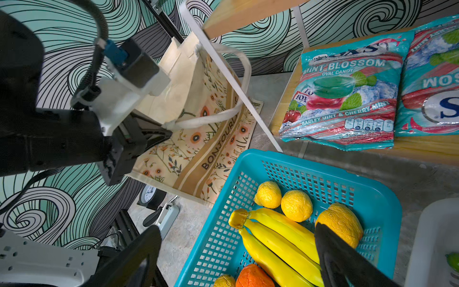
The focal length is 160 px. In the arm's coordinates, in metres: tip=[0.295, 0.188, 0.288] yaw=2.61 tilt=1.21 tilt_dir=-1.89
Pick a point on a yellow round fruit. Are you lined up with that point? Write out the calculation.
Yellow round fruit: pixel (295, 203)
Going straight down, the gripper lands at: (307, 263)
Error right in the image ≈ 0.005 m (as if seen from straight overhead; perspective puts the point's pixel left of the landing spot)
Error up in the image ≈ 0.085 m
Image right, in the arm's axes = (cos(yaw), sin(yaw)) = (cos(2.61), sin(2.61)) = (-0.862, 0.507)
Image up, in the arm's axes = (-sin(yaw), cos(yaw)) = (-0.507, -0.862)
Move = error right × image right + error up × image up = 0.005 × (-0.862, 0.507) + 0.085 × (-0.507, -0.862) = (-0.047, -0.071) m
Goal = tip + move = (0.295, 0.188) + (-0.047, -0.071) = (0.248, 0.117) m
Distance to move = √((-0.047)² + (-0.071)²) = 0.085 m
Lined up (within 0.02 m)? 0.085 ≥ 0.02, so no
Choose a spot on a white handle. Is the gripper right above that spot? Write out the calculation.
White handle: pixel (193, 123)
Going straight down, the gripper lands at: (307, 263)
Error right in the image ≈ -0.103 m
Error up in the image ≈ 0.179 m
Image right, in the arm's axes = (cos(yaw), sin(yaw)) = (cos(2.61), sin(2.61)) = (-0.862, 0.507)
Image up, in the arm's axes = (-sin(yaw), cos(yaw)) = (-0.507, -0.862)
Move = error right × image right + error up × image up = -0.103 × (-0.862, 0.507) + 0.179 × (-0.507, -0.862) = (-0.002, -0.207) m
Goal = tip + move = (0.295, 0.188) + (-0.002, -0.207) = (0.293, -0.019) m
Distance to move = √((-0.002)² + (-0.207)²) = 0.207 m
Lined up (within 0.02 m)? 0.207 ≥ 0.02, so no
